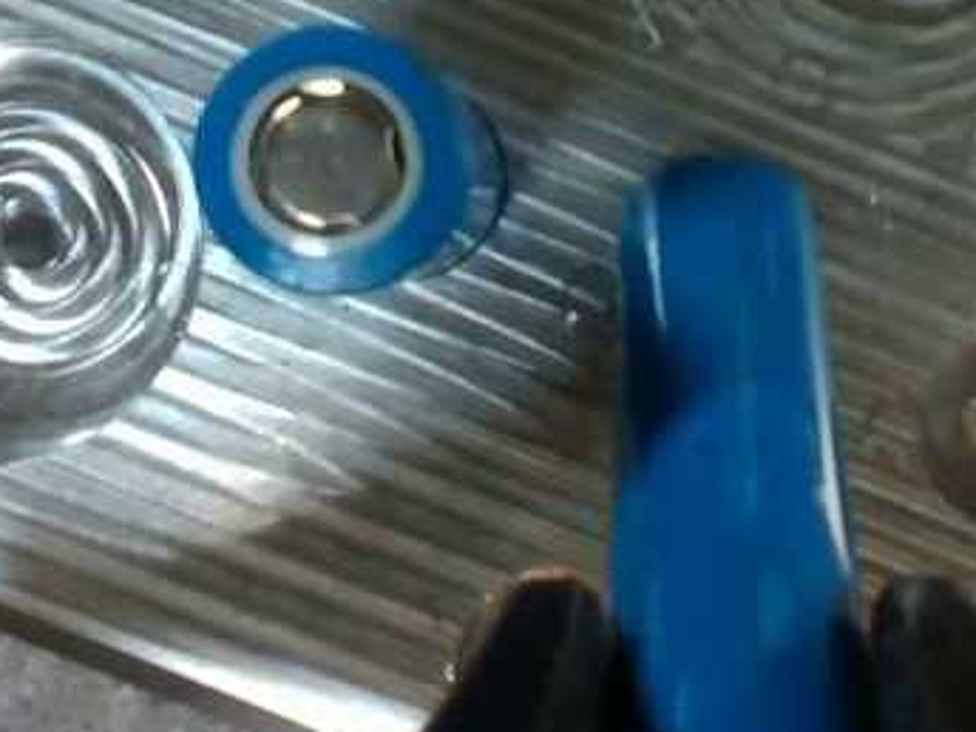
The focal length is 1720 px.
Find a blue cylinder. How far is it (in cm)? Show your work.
Location: (730, 560)
Opposite edges: (613, 530), (844, 502)
Span in pixels = √((844 − 613)² + (530 − 502)²) = 233 px
True span ≈ 1.6 cm
Depth = focal length × true span / span in pixels = 1720 × 1.6 / 233 = 11.8 cm
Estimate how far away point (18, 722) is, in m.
0.215
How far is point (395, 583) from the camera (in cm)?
15.9
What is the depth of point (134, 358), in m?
0.159
